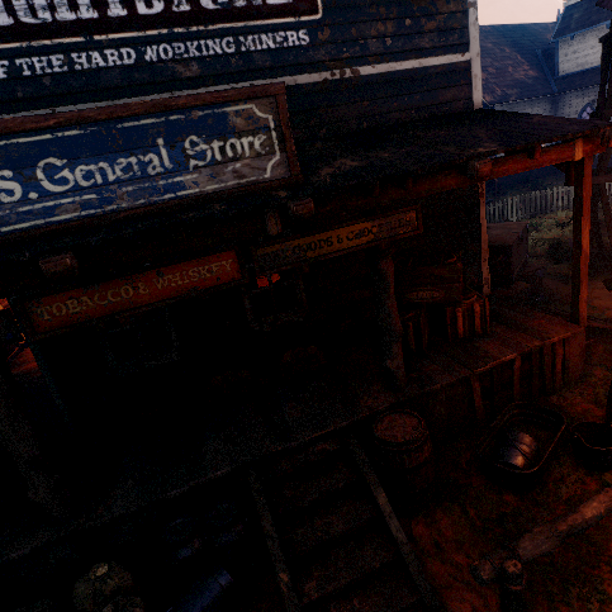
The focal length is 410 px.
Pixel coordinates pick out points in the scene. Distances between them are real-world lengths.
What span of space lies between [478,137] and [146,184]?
12.3ft

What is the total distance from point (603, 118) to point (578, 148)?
18.5ft

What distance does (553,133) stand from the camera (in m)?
4.49

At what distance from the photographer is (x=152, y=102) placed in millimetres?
3338

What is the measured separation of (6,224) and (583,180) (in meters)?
6.43

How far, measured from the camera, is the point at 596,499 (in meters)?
3.38

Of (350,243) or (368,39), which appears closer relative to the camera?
(350,243)

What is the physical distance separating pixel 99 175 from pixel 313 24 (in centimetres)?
382

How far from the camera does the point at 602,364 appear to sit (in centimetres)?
644

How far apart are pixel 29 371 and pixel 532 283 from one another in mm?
10921

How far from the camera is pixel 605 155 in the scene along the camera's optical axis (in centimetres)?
887

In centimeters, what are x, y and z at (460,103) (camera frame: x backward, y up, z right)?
(-637, 326, 249)

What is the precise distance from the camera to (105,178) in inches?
134

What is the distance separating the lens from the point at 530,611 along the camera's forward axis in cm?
352

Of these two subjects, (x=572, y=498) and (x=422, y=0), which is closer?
(x=572, y=498)

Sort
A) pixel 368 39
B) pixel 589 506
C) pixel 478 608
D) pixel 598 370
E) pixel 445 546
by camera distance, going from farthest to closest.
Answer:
pixel 598 370
pixel 368 39
pixel 445 546
pixel 478 608
pixel 589 506

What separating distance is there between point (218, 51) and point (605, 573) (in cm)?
703

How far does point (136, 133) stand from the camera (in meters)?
3.38

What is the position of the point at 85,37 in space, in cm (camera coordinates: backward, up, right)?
(-470, 309, -252)

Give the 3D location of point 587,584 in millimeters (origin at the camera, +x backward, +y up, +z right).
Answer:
(-3625, -2527, 2562)

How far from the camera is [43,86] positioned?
471 cm

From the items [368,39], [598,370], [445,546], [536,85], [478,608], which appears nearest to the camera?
[478,608]

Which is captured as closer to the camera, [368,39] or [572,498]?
[572,498]
